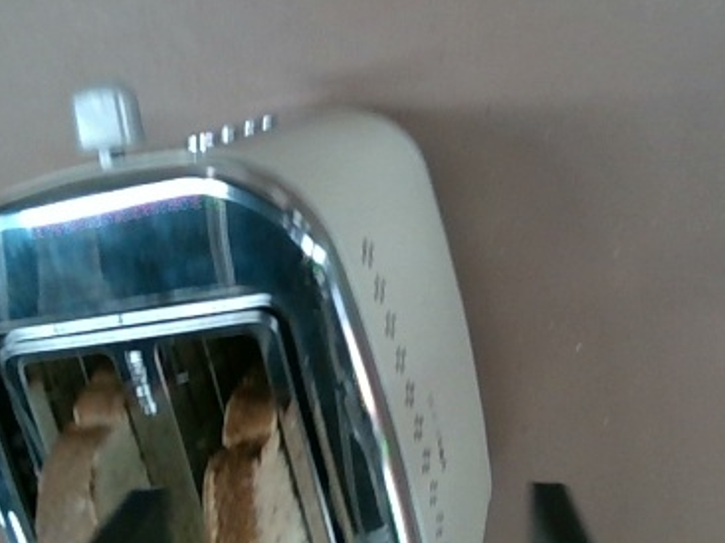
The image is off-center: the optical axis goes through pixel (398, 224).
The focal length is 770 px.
1. Give the coordinates of the toaster relative to where the fingertips meet when the gripper is closed, in cm, camera axes x right, y up, z backward.
(-2.8, 5.6, -6.5)
